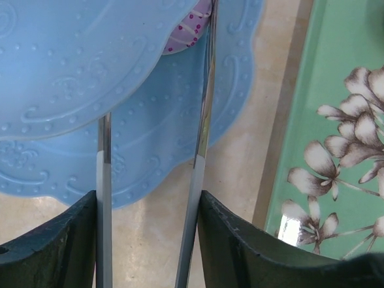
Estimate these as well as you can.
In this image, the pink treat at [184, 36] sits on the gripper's right.
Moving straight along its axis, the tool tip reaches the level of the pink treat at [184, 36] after 8.6 cm.
